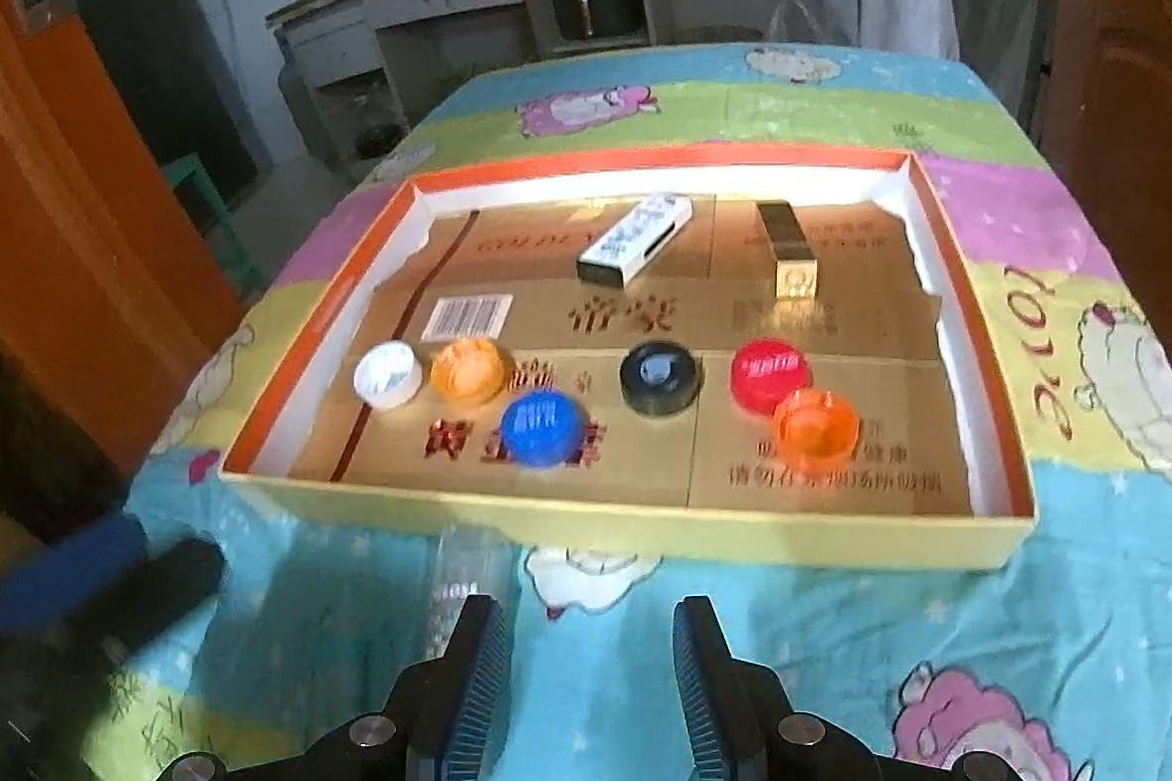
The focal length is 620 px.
1. will need to grip the black cap near [662, 376], how wide is it
I need it in millimetres.
31 mm
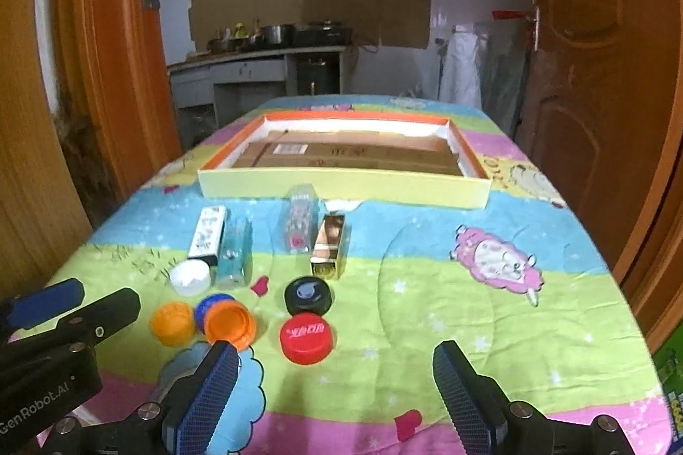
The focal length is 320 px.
2. will need to grip the red cap near [304, 336], how wide is it
I need it in millimetres.
29 mm
